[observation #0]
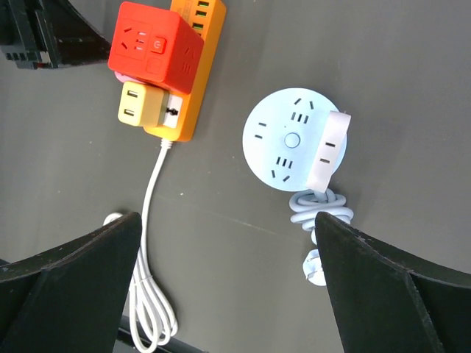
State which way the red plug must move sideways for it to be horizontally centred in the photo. right
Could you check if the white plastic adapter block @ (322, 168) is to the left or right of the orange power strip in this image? right
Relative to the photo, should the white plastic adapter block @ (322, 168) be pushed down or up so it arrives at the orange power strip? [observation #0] up
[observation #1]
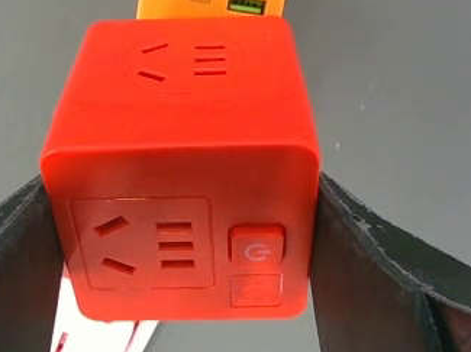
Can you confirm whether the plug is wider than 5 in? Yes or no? no
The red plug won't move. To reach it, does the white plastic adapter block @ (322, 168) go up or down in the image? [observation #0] up
